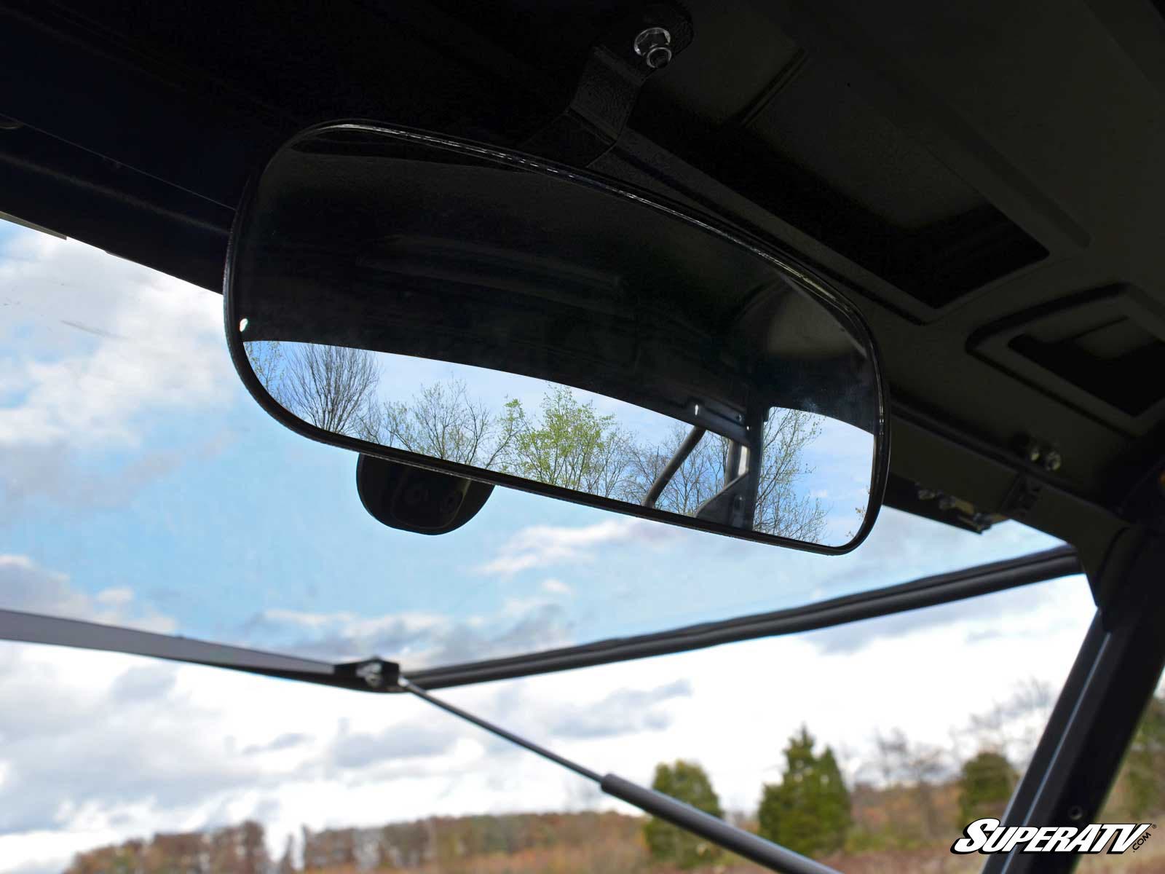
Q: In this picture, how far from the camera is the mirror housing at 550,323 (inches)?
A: 25.9 in
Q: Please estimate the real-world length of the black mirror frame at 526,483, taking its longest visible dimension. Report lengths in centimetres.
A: 41.1 cm
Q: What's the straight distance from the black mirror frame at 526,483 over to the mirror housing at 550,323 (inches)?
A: 3.9 in
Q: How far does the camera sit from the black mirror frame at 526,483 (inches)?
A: 25.6 in
